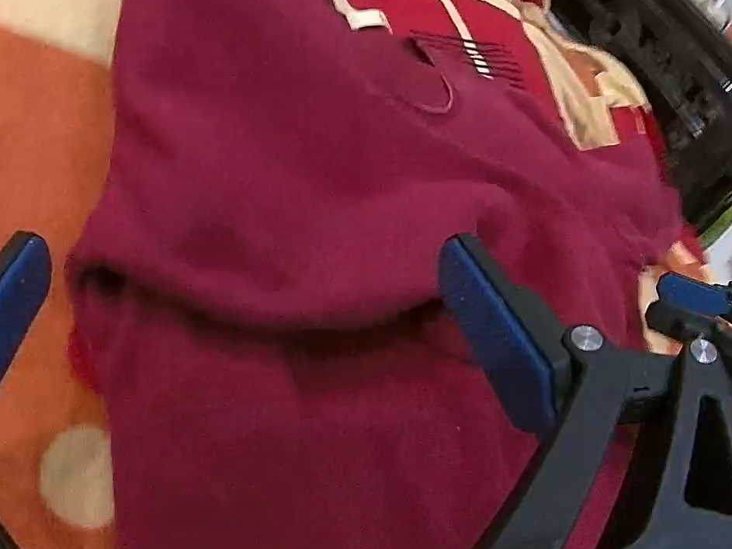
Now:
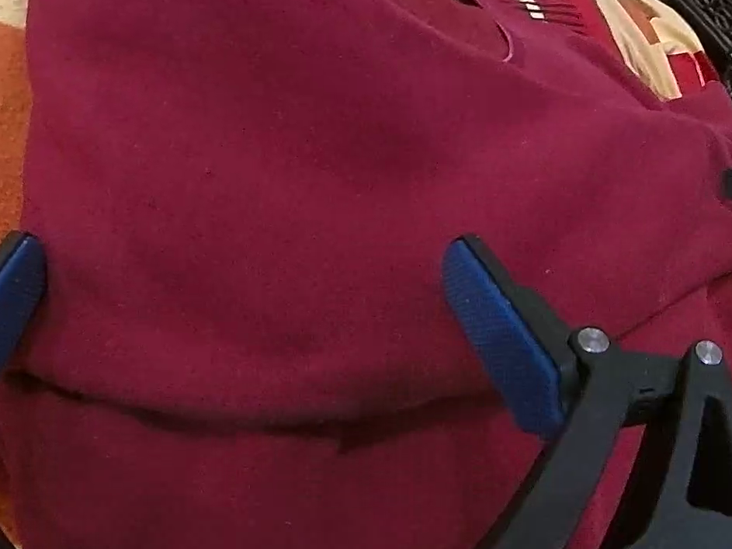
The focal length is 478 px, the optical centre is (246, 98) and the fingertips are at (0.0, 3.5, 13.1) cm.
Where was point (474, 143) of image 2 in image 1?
[417, 170]
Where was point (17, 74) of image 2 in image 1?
[103, 101]
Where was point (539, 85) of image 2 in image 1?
[473, 130]
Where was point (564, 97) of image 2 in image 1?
[489, 142]
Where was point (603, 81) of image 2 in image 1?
[530, 129]
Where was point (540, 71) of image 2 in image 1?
[474, 120]
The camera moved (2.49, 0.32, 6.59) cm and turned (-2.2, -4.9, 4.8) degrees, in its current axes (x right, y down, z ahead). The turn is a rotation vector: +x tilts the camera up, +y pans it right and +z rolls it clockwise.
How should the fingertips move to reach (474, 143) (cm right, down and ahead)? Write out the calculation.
Same point in image 1: (417, 170)
Lens distortion: too large to triangulate
Depth ≈ 14.4 cm
Right of the camera ≈ 7.5 cm
Down from the camera ≈ 1.5 cm
From the fingertips = (right, down, depth) - fingertips = (7.5, 1.5, 14.4) - (0.0, 3.5, 13.1) = (7.5, -2.0, 1.3) cm
Between the fingers? no
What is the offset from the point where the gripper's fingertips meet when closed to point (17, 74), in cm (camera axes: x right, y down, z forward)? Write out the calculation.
Same point in image 1: (103, 101)
Lens distortion: too large to triangulate
Depth ≈ 13.6 cm
Right of the camera ≈ -7.1 cm
Down from the camera ≈ -0.8 cm
From the fingertips = (right, down, depth) - fingertips = (-7.1, -0.8, 13.6) - (0.0, 3.5, 13.1) = (-7.1, -4.3, 0.5) cm
Between the fingers? no
